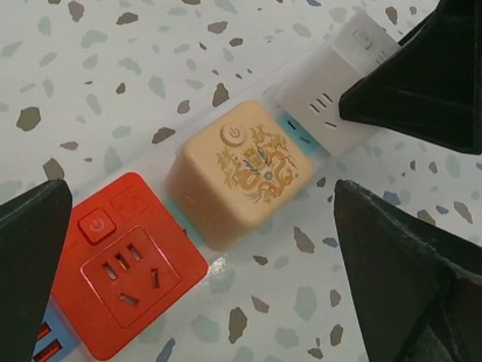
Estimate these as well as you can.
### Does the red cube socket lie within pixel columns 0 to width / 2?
Yes.

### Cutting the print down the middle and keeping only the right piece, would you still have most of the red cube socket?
No.

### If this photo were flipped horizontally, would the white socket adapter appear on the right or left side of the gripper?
Left.

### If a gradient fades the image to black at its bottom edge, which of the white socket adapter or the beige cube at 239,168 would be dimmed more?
The beige cube.

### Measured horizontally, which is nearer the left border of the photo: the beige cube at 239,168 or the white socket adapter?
The beige cube.

